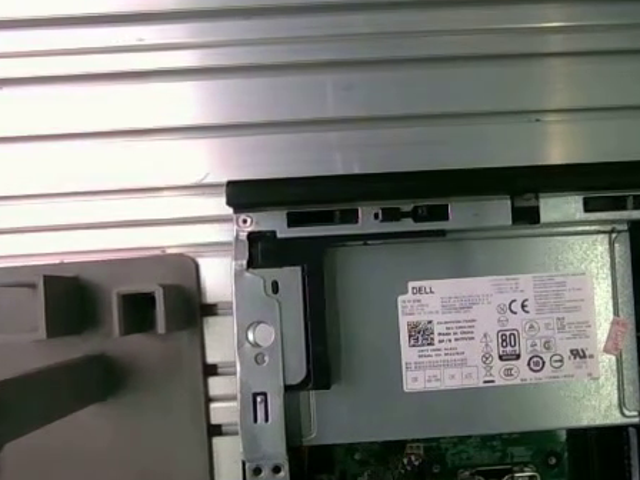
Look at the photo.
Tell me how far into the scene the counter at 330,36 sits, measured from the camera.
39.1 centimeters
depth of the spot at pixel 380,97
38.6 centimeters
Which is at a greater distance from the camera, the spot at pixel 297,19 or the grey fixture at 45,393?
The spot at pixel 297,19
What distance separates the spot at pixel 190,107 from the camera?
39.1 centimeters
Give the depth of the spot at pixel 517,366 relative to the camera.
21.3 centimeters
Estimate the camera's range to the spot at pixel 87,197.
39.0 centimeters
When you look at this picture and think about how far things are from the camera, which would you say is nearer, the spot at pixel 140,349 or the spot at pixel 486,405?
The spot at pixel 486,405
